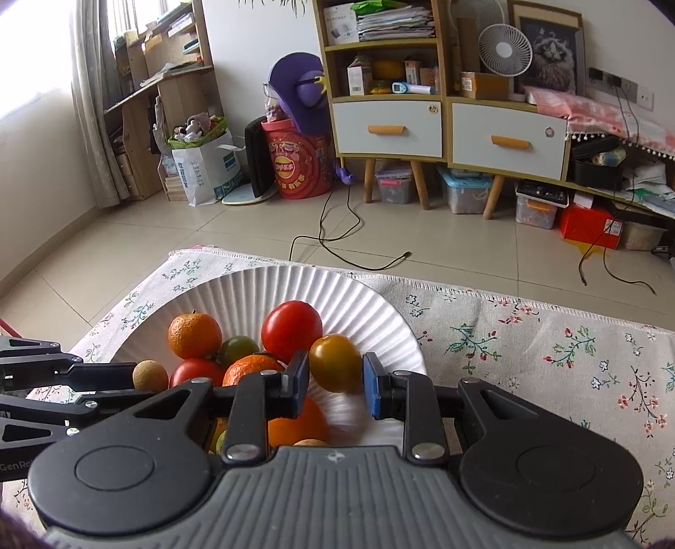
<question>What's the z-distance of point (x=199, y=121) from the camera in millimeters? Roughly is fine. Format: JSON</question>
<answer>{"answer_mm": 1209}</answer>
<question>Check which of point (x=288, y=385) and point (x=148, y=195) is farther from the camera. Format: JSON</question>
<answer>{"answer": "point (x=148, y=195)"}</answer>
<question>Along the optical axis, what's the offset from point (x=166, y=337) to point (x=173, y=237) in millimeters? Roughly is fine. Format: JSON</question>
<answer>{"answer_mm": 987}</answer>
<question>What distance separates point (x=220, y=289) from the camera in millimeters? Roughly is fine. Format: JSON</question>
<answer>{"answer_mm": 232}</answer>
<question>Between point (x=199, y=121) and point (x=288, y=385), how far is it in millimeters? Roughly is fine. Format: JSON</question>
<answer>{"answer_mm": 1494}</answer>
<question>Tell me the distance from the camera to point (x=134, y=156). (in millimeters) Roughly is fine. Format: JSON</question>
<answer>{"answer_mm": 1586}</answer>
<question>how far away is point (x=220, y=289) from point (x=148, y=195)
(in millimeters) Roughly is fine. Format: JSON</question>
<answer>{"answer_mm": 1993}</answer>
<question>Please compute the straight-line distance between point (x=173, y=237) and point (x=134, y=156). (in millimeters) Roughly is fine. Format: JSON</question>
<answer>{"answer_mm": 953}</answer>
